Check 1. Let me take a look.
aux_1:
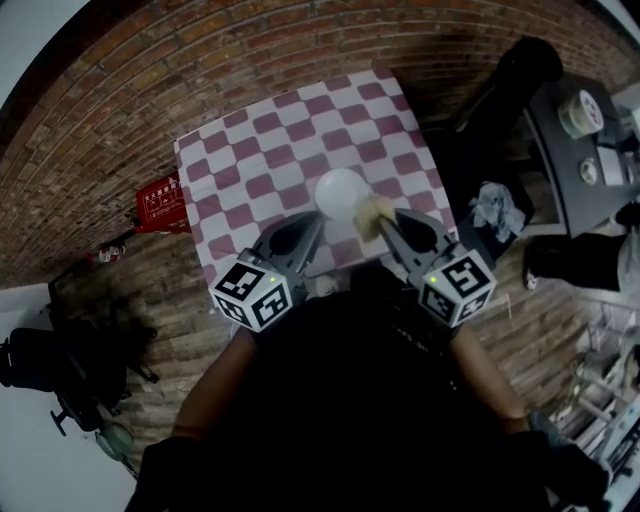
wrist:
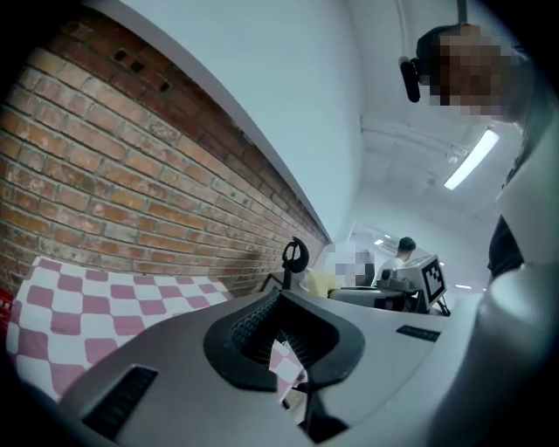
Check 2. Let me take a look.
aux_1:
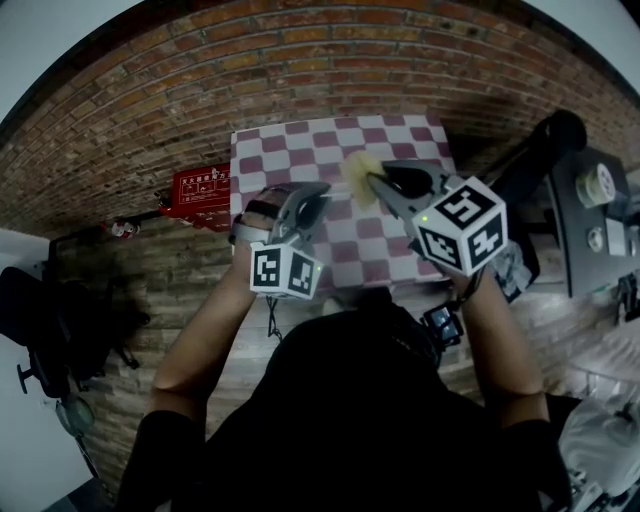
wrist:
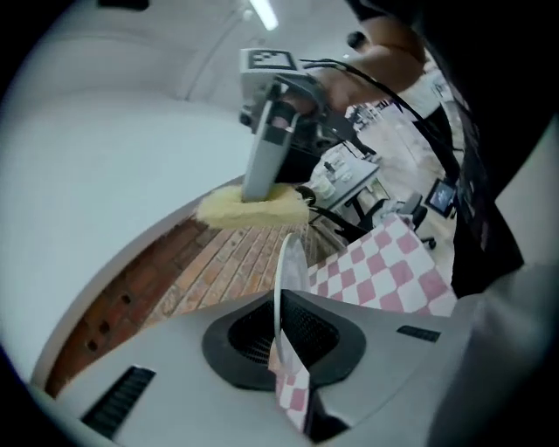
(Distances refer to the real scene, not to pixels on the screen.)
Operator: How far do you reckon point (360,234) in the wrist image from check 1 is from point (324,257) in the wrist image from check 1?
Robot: approximately 3.1 ft
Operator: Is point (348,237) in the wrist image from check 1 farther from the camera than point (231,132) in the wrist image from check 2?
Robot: yes
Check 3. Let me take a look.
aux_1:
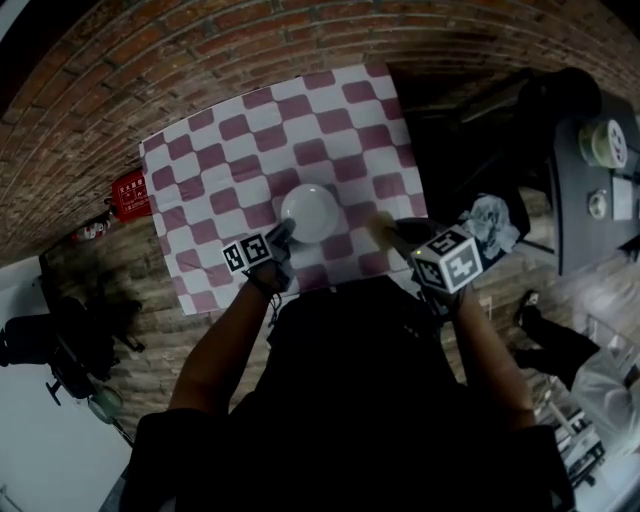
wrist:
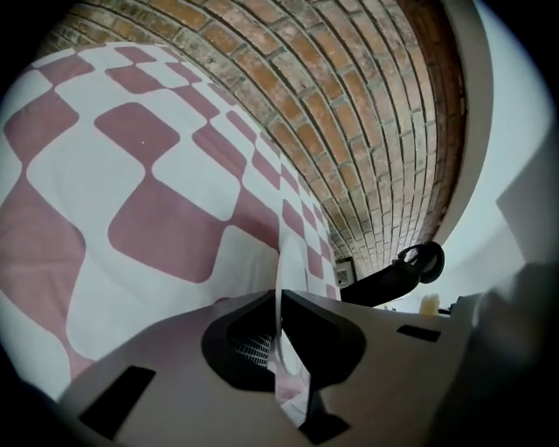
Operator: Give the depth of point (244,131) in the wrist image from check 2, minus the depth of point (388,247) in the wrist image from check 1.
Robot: -2.8 ft
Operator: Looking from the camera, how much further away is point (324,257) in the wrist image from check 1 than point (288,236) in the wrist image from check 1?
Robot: approximately 5.1 ft
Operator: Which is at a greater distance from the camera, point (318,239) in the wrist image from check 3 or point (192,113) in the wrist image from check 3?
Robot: point (318,239) in the wrist image from check 3
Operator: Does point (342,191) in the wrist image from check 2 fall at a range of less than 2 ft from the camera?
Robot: no
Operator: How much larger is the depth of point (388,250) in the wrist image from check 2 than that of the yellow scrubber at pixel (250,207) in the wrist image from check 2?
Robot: approximately 1.0 ft
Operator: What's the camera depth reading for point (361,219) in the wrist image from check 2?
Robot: approximately 3.7 ft
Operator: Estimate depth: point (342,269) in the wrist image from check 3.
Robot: approximately 3.1 ft
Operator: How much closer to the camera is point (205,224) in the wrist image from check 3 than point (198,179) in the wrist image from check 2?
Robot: 1.4 ft
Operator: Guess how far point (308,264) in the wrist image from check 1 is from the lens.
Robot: approximately 7.7 ft
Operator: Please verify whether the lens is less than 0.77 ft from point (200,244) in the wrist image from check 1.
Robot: no
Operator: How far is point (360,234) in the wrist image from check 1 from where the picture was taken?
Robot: approximately 8.7 ft
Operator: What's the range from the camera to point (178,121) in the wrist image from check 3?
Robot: approximately 0.4 ft
